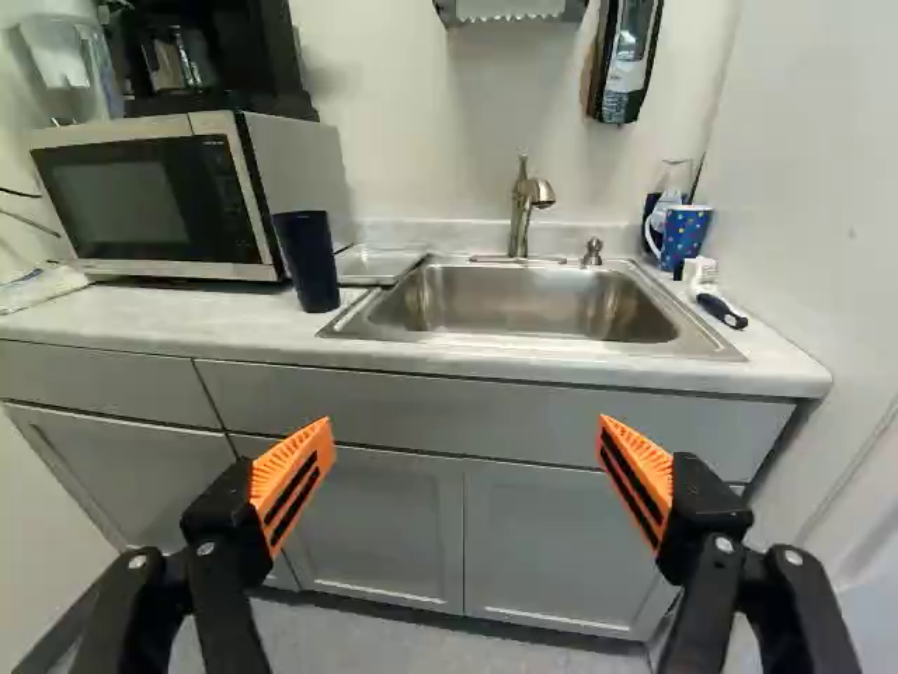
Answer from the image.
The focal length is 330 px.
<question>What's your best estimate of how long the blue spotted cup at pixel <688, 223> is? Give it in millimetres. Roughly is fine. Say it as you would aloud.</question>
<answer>One hundred twenty-one millimetres</answer>
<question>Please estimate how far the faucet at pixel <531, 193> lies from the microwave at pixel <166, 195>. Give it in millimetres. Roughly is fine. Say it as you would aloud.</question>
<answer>Six hundred eighty-nine millimetres</answer>
